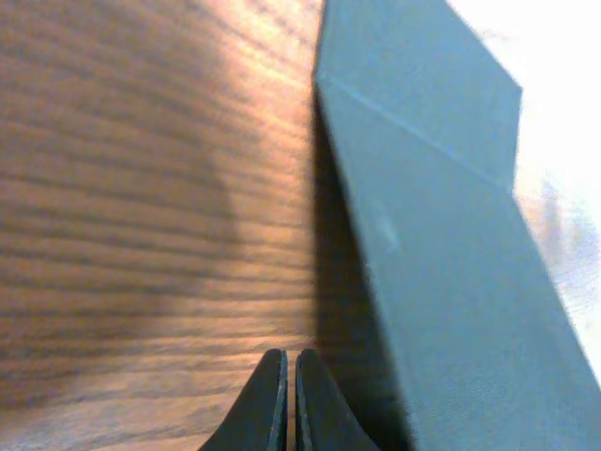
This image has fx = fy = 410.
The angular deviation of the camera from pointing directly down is 44°.
